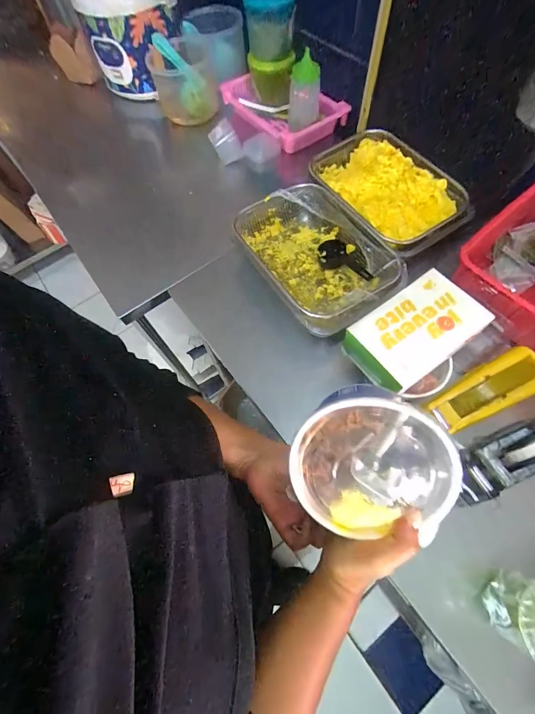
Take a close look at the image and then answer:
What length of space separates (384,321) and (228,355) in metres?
0.387

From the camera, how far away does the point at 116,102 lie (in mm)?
1075

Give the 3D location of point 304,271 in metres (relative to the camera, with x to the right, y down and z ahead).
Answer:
(0.073, -0.170, 0.648)

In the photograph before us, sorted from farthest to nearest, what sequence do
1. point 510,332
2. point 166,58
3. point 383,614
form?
1. point 383,614
2. point 166,58
3. point 510,332

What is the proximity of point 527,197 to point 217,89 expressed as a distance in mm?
801

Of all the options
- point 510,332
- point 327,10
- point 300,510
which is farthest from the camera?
point 327,10

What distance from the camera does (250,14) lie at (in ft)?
2.617

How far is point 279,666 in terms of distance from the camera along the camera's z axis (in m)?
0.269

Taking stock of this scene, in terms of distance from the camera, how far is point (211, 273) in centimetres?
70.7

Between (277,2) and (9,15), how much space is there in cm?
135.7

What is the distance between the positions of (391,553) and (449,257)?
2.031 feet

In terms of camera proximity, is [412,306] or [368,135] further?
[368,135]

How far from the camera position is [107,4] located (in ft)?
3.251

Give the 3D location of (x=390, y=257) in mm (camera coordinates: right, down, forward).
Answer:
(222, -180, 586)

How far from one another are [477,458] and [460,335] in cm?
17.5

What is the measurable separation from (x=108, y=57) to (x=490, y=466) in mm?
1336

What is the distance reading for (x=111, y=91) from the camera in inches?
40.80

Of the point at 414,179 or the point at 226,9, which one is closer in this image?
the point at 414,179

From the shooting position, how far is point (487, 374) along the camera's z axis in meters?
0.480

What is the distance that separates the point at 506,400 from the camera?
46.4cm

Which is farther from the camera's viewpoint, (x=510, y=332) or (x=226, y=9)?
(x=226, y=9)

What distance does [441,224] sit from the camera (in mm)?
611

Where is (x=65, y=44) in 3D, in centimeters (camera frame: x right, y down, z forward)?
(-67.2, -104.1, 108.3)
